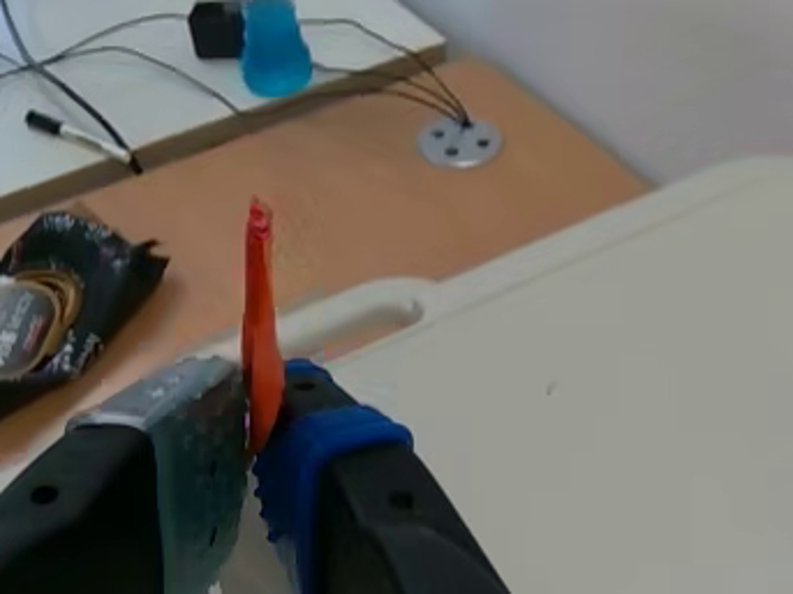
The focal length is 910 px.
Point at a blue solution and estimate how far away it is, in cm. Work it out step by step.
Position in the image: (273, 54)
Edges: (243, 45), (306, 45)
Size in the image = 306 - 243 = 63 px
Physical size ≈ 6.0 cm
Distance from the camera = focal length · physical size / size in the image = 910 · 6.0 / 63 = 86.7 cm
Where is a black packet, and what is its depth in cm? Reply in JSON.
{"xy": [121, 273], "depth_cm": 68.8}
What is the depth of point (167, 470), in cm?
10.5
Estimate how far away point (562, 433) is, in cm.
33.4
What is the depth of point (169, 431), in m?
0.10
